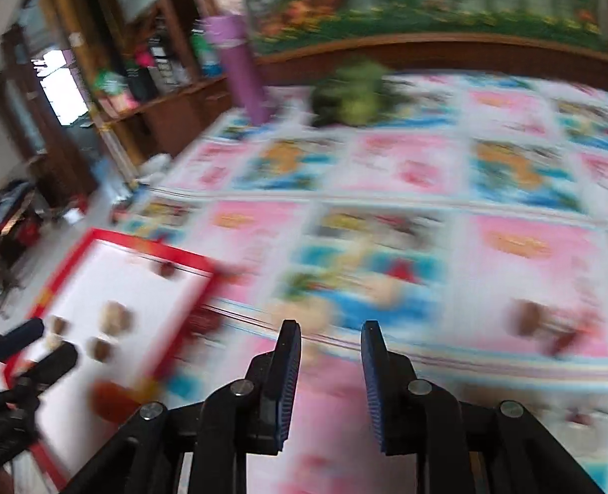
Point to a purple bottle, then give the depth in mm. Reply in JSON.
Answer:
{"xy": [241, 67], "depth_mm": 454}

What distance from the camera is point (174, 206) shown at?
0.41 metres

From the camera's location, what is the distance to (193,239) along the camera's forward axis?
33.9 cm

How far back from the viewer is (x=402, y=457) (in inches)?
5.38

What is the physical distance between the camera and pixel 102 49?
1399mm

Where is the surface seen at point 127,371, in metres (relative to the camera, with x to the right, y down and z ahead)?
(-0.159, 0.109, 0.225)

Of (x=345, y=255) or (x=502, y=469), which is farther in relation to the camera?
(x=345, y=255)

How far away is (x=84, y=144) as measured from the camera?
3.16m

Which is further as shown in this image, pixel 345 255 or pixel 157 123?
pixel 157 123

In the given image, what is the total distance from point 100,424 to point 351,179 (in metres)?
0.35

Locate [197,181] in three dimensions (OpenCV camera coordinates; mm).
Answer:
(-162, -99, 439)

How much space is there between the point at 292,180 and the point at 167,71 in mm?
1675

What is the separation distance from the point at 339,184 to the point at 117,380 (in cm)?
29.7

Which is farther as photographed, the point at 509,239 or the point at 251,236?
the point at 251,236

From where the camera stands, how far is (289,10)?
1.03 metres

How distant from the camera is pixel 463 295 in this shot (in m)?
0.20

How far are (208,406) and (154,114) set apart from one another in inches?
70.93

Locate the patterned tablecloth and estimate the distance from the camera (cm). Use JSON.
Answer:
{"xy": [523, 261], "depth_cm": 19.4}

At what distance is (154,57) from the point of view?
1410 millimetres
